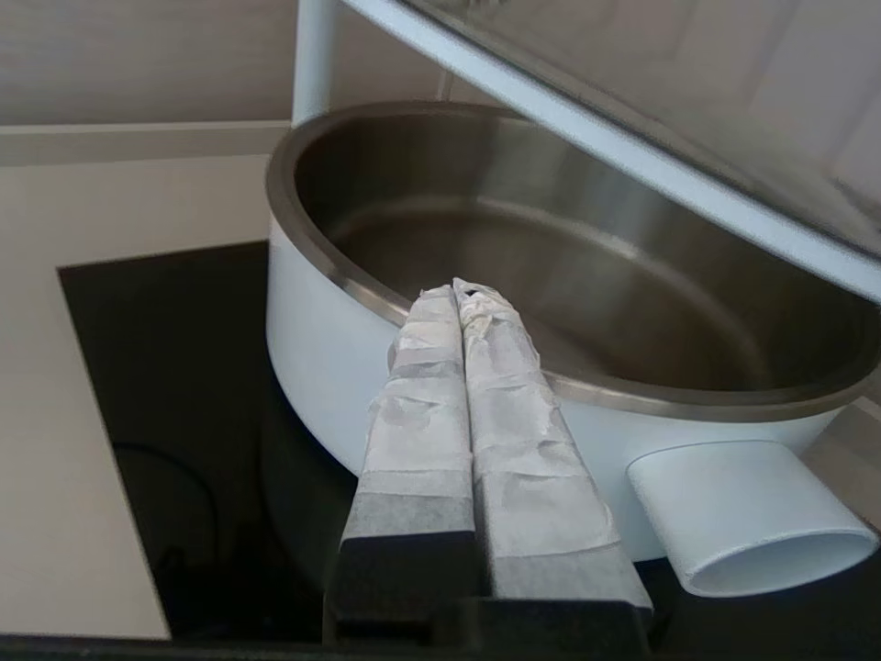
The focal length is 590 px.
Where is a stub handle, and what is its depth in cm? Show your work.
Location: (747, 515)
Edges: (740, 442), (771, 592)
Span in the image = sqrt((771 - 740)^2 + (592 - 442)^2) = 153 px
Physical span ≈ 5.2 cm
Depth = focal length * physical span / span in the image = 590 * 5.2 / 153 = 20.1 cm
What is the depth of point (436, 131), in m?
0.451
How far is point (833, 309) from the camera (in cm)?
31.4
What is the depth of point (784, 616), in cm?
26.2
